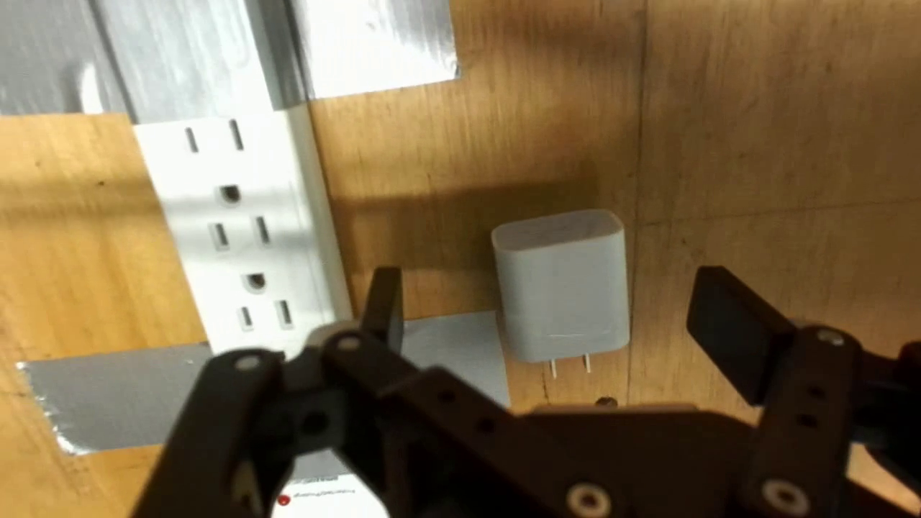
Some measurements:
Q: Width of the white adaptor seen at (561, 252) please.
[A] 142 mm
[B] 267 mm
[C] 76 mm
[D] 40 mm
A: D
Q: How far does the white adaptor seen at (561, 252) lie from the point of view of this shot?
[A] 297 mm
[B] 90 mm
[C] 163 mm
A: C
